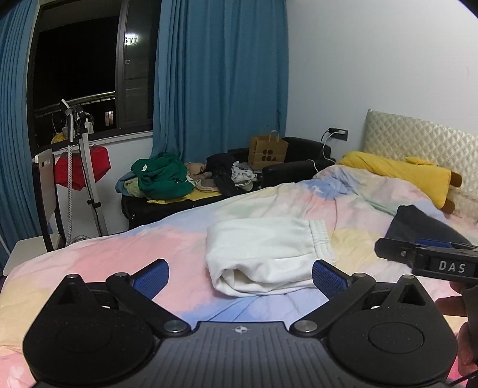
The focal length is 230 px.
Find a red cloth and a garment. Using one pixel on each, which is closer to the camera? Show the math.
Red cloth: at (100, 159), depth ≈ 123.7 cm
Garment: at (253, 256), depth ≈ 53.3 cm
Compare the depths: 53.3 < 123.7
Answer: garment
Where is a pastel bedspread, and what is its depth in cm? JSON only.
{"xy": [357, 202], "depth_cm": 91.3}
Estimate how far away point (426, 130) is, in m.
0.931
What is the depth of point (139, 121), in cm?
173.0
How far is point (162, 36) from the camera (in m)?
1.302
